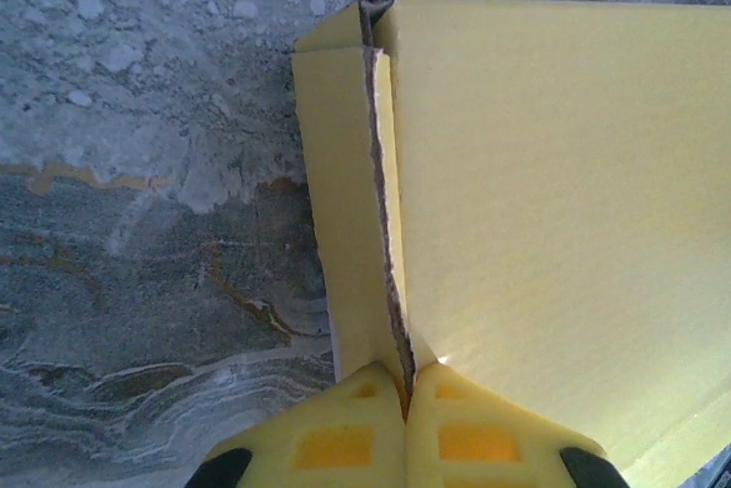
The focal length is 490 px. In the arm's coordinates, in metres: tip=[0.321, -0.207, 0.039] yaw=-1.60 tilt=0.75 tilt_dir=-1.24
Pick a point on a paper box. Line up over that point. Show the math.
Paper box: pixel (547, 182)
Spot straight below the gripper: (338, 356)
Offset right in the picture ≈ 0.031 m
Offset up in the picture ≈ 0.039 m
Picture right, in the arm's axes = (cos(yaw), sin(yaw)) = (cos(-1.60), sin(-1.60)) = (-0.029, -1.000)
Picture up, in the arm's axes = (-sin(yaw), cos(yaw)) = (1.000, -0.029)
Move = offset right × picture right + offset up × picture up = 0.031 × (-0.029, -1.000) + 0.039 × (1.000, -0.029) = (0.038, -0.032) m
New position = tip + move = (0.321, -0.207) + (0.038, -0.032) = (0.359, -0.239) m
Length of the move = √(0.038² + (-0.032)²) = 0.050 m
Lined up already (within 0.02 m)? 0.050 ≥ 0.02, so no
